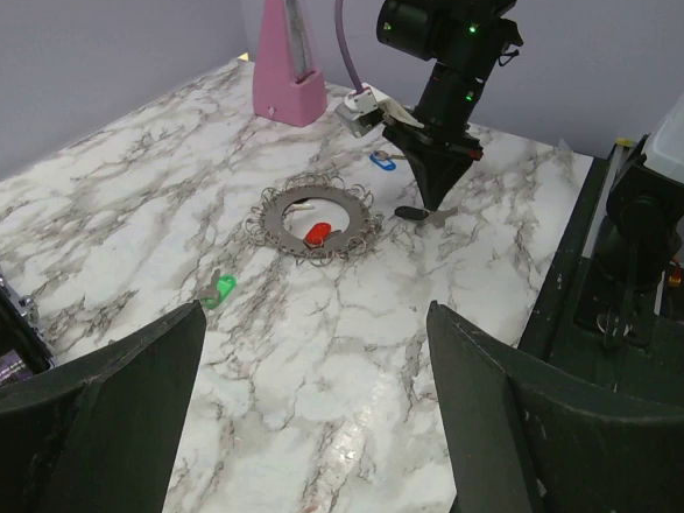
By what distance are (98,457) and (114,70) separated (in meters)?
0.813

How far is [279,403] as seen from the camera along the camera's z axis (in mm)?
406

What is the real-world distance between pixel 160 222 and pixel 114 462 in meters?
0.529

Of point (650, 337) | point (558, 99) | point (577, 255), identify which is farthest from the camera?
point (558, 99)

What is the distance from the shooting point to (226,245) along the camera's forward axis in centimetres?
54.9

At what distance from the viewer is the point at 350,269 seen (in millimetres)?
523

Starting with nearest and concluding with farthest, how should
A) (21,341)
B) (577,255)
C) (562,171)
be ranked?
(21,341)
(577,255)
(562,171)

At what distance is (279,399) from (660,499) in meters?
0.384

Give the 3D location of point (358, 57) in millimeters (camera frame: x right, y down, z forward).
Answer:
(31, -375, 860)

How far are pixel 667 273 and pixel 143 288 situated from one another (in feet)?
1.948

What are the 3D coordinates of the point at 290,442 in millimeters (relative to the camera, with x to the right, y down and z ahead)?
(-43, 157, 382)

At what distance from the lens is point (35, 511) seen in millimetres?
69

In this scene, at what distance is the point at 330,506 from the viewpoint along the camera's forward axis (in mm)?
347

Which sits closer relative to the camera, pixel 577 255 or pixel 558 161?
pixel 577 255

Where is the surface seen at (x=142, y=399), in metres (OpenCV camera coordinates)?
(-0.046, 0.033, 0.103)

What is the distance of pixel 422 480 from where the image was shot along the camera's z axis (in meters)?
0.362

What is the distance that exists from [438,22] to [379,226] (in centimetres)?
23.7

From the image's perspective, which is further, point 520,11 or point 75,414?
point 520,11

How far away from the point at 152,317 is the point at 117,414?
41.1 cm

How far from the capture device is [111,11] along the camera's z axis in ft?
2.291

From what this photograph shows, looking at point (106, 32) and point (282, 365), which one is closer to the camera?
point (282, 365)

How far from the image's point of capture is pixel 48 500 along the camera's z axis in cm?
7.0

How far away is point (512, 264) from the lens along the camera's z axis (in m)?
0.534
